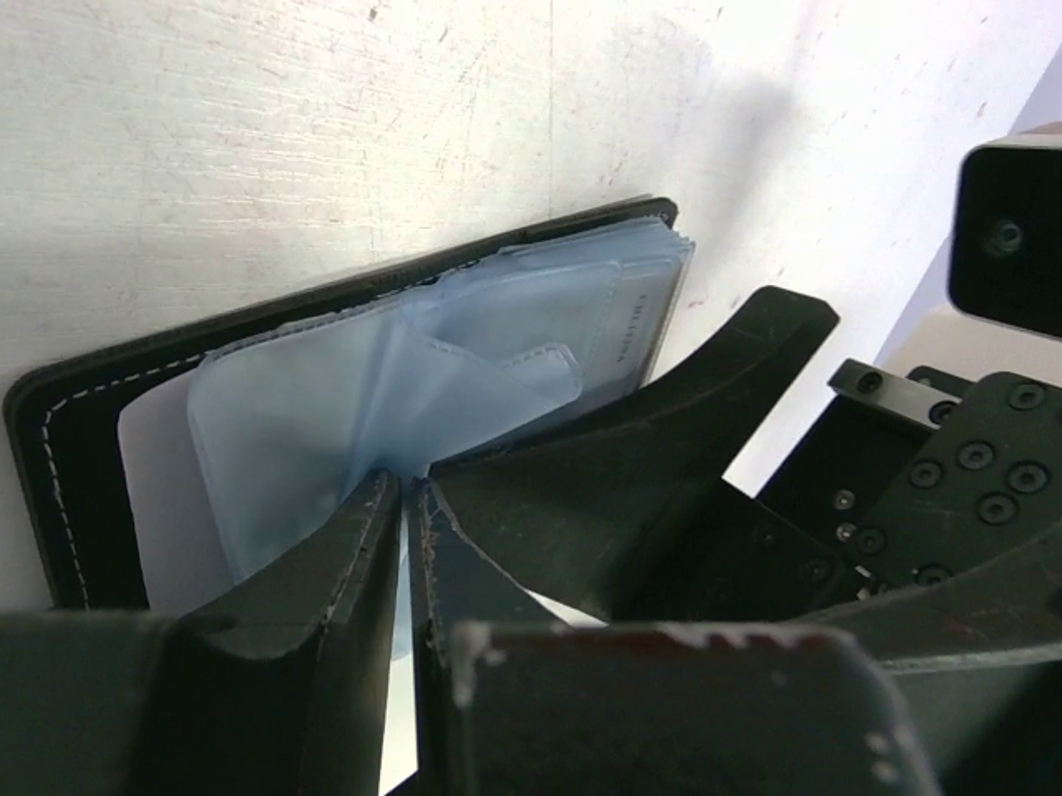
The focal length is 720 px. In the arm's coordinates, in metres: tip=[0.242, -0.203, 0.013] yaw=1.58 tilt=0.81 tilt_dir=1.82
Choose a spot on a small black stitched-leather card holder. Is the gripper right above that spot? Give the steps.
Small black stitched-leather card holder: pixel (95, 410)
Going straight down, the gripper lands at: (375, 468)
Offset right in the picture ≈ -0.049 m
Offset up in the picture ≈ 0.047 m
Picture right, in the arm's axes = (cos(yaw), sin(yaw)) = (cos(1.58), sin(1.58)) = (-0.009, 1.000)
Picture up, in the arm's axes = (-sin(yaw), cos(yaw)) = (-1.000, -0.009)
Move = offset right * picture right + offset up * picture up = -0.049 * (-0.009, 1.000) + 0.047 * (-1.000, -0.009) = (-0.047, -0.049) m
Goal = tip + move = (0.242, -0.203) + (-0.047, -0.049) = (0.195, -0.252) m
Length of the move = sqrt((-0.047)^2 + (-0.049)^2) = 0.068 m
Lined up (within 0.02 m)? 0.068 >= 0.02, so no
